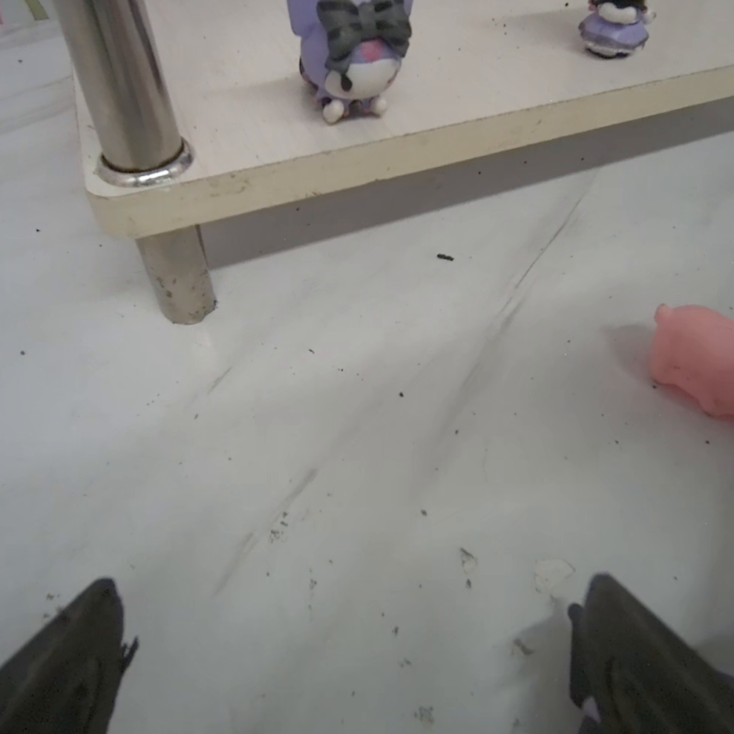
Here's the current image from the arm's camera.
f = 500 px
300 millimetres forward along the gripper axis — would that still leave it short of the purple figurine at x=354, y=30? no
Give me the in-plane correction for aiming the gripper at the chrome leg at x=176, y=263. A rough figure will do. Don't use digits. sixty-five millimetres left; twenty-two millimetres up
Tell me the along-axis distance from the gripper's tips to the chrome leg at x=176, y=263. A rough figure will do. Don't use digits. one hundred seventeen millimetres
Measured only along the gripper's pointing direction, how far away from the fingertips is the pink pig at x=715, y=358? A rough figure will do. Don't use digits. eighty-seven millimetres
